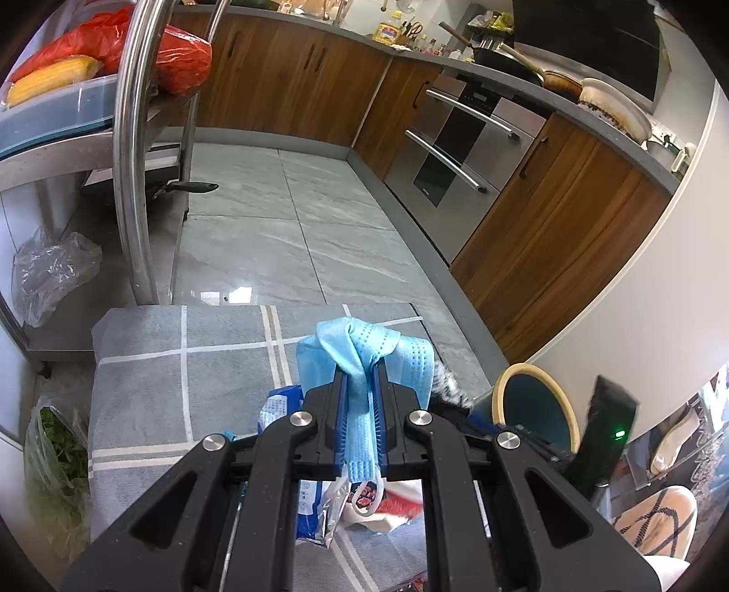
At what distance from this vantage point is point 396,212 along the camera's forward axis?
47.03 inches

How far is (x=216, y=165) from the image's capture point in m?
1.048

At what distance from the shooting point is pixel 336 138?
1.453m

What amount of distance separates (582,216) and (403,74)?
3.689 feet

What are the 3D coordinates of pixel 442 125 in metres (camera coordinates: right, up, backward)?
(0.311, 0.668, -0.899)

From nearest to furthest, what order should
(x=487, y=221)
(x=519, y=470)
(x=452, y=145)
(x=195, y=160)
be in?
(x=519, y=470) → (x=487, y=221) → (x=452, y=145) → (x=195, y=160)

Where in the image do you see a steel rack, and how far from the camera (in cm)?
(132, 181), 19.0 cm

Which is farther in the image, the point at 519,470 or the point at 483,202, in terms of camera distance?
the point at 483,202

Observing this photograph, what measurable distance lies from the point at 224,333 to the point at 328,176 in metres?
1.221

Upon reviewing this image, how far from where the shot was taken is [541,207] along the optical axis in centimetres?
60.9

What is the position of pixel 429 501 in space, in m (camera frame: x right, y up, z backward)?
(0.016, -0.047, -0.052)

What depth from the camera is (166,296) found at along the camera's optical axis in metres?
0.449

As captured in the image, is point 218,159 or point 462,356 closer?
point 462,356

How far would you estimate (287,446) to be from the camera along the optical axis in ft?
0.208

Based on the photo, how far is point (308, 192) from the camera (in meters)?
1.154

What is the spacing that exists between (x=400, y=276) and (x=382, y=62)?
122.2 centimetres

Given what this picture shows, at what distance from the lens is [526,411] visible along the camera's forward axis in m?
0.514

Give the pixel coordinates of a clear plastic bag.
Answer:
[49, 273]

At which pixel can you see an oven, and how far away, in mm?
(455, 154), 862 mm

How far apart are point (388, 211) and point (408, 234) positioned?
0.633 ft

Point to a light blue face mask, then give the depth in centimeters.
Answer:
[364,345], 11.1 centimeters
